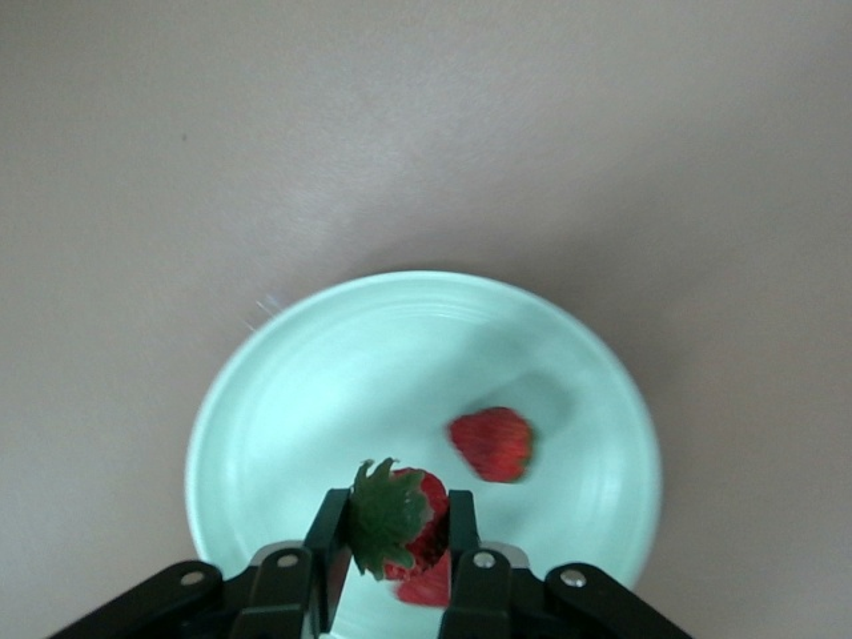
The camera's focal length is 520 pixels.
The physical width of the small red strawberry located at (493, 438) comes out to 2.9 cm.
In this image, the depth of the plate located at (360, 376) is roughly 22.3 cm.
From the viewpoint of this photo, the small red strawberry located at (493, 438) is 21.0 cm away.
The distance of the small red strawberry located at (493, 438) from the plate located at (360, 376) is about 6.2 cm.
